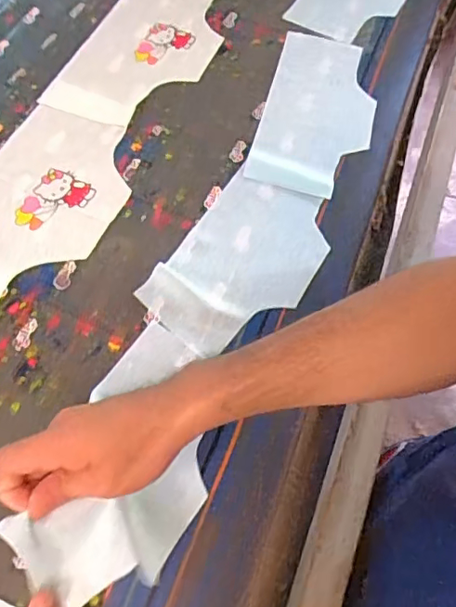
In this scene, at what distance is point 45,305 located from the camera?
0.541 meters

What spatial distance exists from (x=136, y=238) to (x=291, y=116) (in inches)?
10.31

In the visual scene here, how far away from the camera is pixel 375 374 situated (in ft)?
1.296

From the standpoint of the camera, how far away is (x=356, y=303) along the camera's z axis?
1.323 ft

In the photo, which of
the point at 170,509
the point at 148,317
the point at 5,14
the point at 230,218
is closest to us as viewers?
the point at 170,509

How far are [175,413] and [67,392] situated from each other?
15.9 centimetres

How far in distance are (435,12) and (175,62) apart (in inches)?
16.76

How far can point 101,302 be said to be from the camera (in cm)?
54.8

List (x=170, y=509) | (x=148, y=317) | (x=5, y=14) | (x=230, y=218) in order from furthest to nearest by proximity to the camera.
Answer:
(x=5, y=14) → (x=230, y=218) → (x=148, y=317) → (x=170, y=509)

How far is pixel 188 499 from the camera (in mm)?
463

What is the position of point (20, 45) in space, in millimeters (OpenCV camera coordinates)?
(-295, -368, 740)

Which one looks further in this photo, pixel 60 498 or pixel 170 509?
pixel 170 509

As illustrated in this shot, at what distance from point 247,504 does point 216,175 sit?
362mm

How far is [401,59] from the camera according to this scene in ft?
2.523

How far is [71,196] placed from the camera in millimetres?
609

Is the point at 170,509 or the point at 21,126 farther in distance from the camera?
the point at 21,126

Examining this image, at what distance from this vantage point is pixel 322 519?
447 mm

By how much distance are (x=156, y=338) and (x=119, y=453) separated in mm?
168

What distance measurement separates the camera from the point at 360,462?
464 millimetres

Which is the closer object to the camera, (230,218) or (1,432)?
(1,432)

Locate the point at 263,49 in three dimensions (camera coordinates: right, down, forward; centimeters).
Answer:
(5.1, -36.4, 74.8)

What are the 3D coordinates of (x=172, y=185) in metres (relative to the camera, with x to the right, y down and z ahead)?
(-0.065, -0.139, 0.620)

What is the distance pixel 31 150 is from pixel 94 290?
21.8cm
